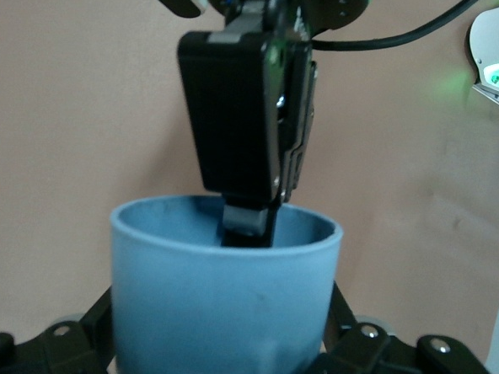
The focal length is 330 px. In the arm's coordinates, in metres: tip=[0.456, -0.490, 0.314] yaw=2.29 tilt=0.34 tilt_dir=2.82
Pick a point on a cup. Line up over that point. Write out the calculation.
Cup: pixel (225, 294)
Spot straight below the gripper: (225, 298)
Gap right in the image ≈ -0.017 m
Gap up in the image ≈ 0.023 m
Image right, in the arm's axes = (cos(yaw), sin(yaw)) = (cos(2.29), sin(2.29)) = (-0.659, 0.752)
Image up, in the arm's axes = (-sin(yaw), cos(yaw)) = (-0.752, -0.659)
Move = gap right × image right + gap up × image up = -0.017 × (-0.659, 0.752) + 0.023 × (-0.752, -0.659) = (-0.006, -0.028) m
Target = tip + move = (0.456, -0.490) + (-0.006, -0.028) = (0.450, -0.518) m
Length of the move = √((-0.006)² + (-0.028)²) = 0.029 m
Lined up to begin with (within 0.02 m)? 0.029 ≥ 0.02, so no
